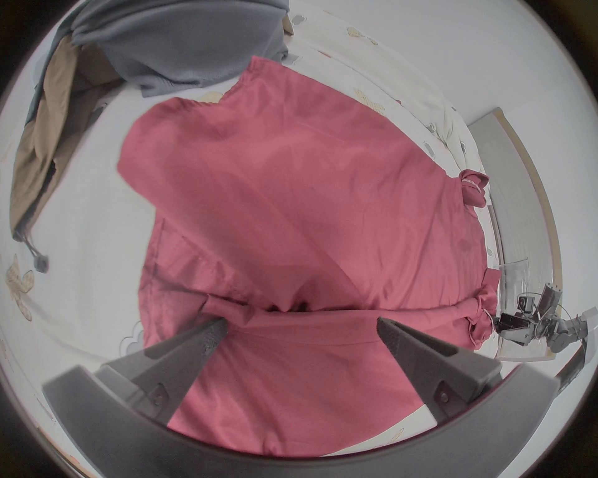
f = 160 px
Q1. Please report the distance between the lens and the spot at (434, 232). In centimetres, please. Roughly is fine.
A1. 16 centimetres

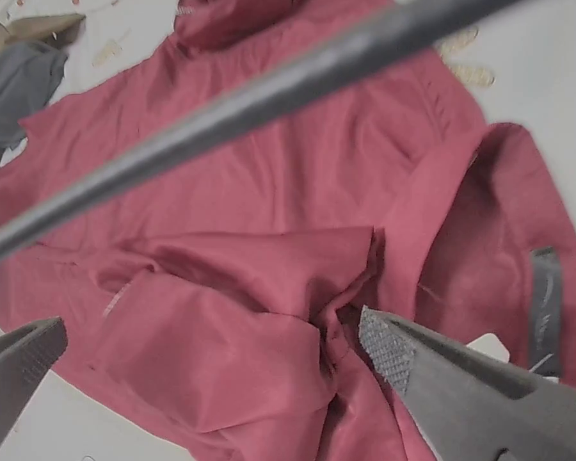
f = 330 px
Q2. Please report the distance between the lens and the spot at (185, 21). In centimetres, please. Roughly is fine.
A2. 23 centimetres

